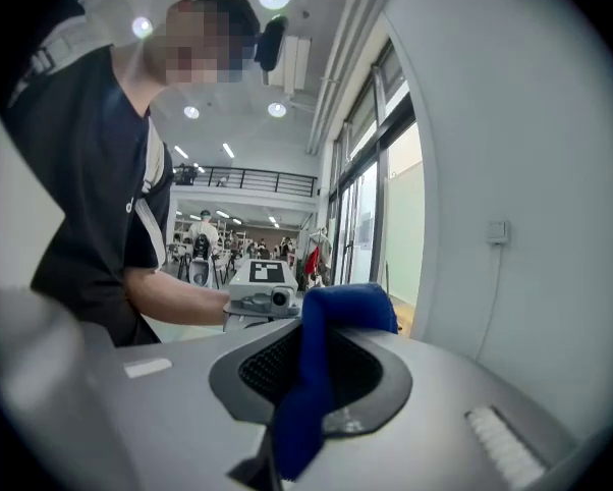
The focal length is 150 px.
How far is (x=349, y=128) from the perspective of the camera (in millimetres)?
3134

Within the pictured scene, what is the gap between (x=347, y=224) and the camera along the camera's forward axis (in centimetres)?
247.9

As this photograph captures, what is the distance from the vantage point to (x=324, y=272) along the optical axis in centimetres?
330.6

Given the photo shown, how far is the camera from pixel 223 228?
6001mm

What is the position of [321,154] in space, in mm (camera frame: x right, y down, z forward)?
(475, -3107, 4798)

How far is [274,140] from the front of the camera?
4836 millimetres

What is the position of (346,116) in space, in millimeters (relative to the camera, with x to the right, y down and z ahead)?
(954, -3203, 3098)

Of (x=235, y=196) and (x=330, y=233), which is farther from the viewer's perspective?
(x=235, y=196)

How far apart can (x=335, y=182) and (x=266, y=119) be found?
3346mm

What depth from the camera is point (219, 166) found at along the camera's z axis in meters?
4.893

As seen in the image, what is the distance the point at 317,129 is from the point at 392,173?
3808mm

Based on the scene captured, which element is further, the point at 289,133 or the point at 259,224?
the point at 259,224

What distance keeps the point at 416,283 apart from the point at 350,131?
3679 millimetres

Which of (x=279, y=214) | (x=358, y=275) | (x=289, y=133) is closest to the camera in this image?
(x=358, y=275)

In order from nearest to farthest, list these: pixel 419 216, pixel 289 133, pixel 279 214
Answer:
pixel 419 216, pixel 289 133, pixel 279 214

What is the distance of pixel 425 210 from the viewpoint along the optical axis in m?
0.659

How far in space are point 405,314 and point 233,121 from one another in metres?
6.540

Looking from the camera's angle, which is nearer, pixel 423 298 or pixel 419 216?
pixel 423 298

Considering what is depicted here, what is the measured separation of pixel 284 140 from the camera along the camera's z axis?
486.5cm

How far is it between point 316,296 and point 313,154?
6.143m

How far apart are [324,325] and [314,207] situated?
17.271ft

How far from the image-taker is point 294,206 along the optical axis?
5.147 metres

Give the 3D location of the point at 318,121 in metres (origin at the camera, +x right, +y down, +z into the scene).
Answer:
(0.293, -3.551, 3.730)
